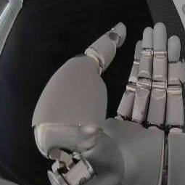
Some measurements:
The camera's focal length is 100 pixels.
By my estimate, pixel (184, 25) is 5 inches from the camera.
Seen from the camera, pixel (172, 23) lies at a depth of 7 inches.
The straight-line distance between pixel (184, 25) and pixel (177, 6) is 2 inches.
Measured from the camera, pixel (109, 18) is 28 inches away.
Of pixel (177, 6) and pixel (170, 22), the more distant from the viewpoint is pixel (170, 22).
